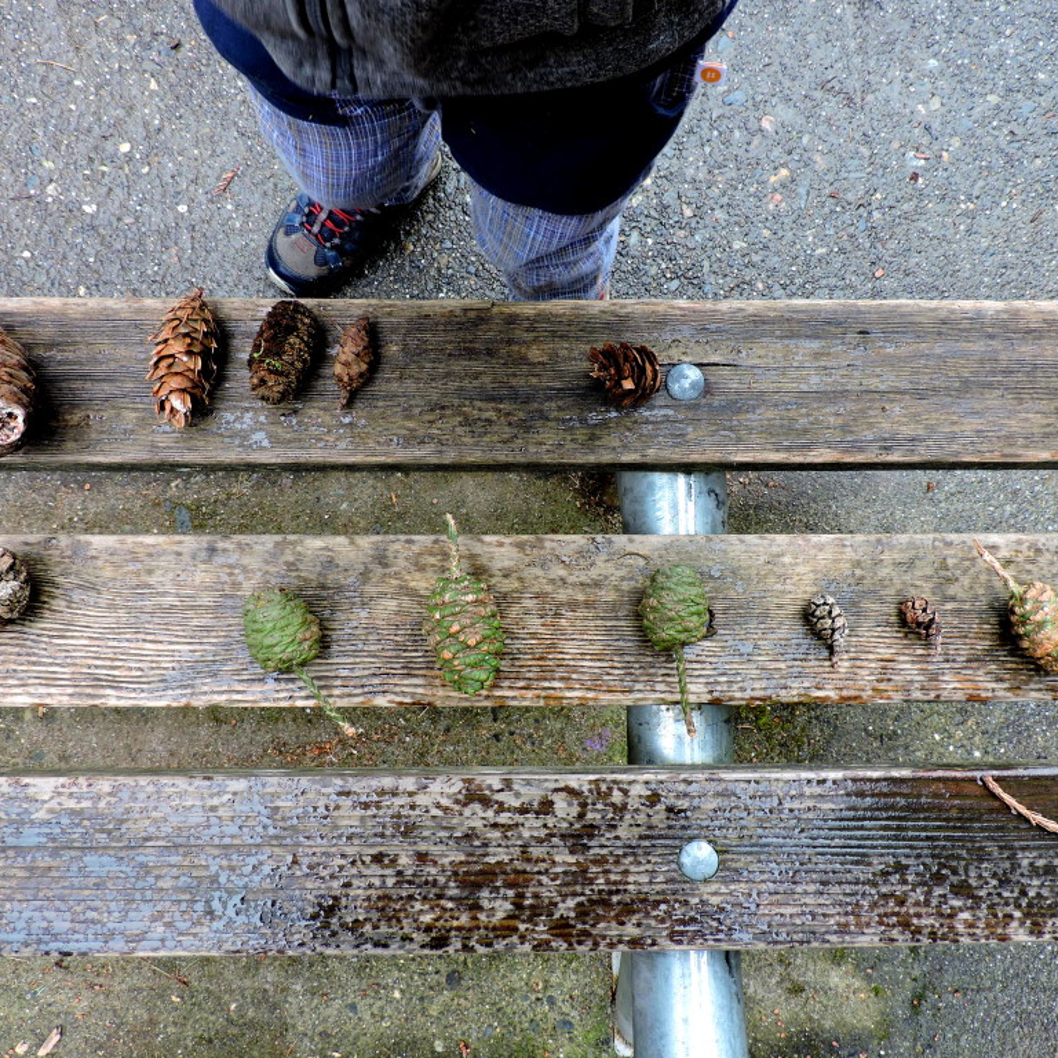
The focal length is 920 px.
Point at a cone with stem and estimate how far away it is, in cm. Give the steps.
Pixel: (287, 641)
Edge pixels: (255, 593), (351, 737)
Size in the image = sqrt((351 - 255)**2 + (737 - 593)**2) = 173 px
Real size ~ 8.8 cm
Depth = focal length * real size / size in the image = 920 * 8.8 / 173 = 46.8 cm
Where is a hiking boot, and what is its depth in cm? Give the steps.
Pixel: (328, 241)
Edge pixels: (267, 272), (440, 170)
Size in the image = sqrt((440 - 267)**2 + (272 - 170)**2) = 201 px
Real size ~ 15.8 cm
Depth = focal length * real size / size in the image = 920 * 15.8 / 201 = 72.3 cm
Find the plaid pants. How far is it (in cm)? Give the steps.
Pixel: (409, 166)
Edge pixels: (251, 98), (606, 270)
Size in the image = sqrt((606 - 251)**2 + (270 - 98)**2) = 394 px
Real size ~ 24.7 cm
Depth = focal length * real size / size in the image = 920 * 24.7 / 394 = 57.7 cm
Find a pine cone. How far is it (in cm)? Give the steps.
Pixel: (464, 627)
Edge pixels: (448, 515), (474, 693)
Size in the image = sqrt((474 - 448)**2 + (693 - 515)**2) = 180 px
Real size ~ 9.1 cm
Depth = focal length * real size / size in the image = 920 * 9.1 / 180 = 46.5 cm
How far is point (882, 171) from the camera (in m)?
0.782
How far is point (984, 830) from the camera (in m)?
0.483
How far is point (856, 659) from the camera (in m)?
0.502
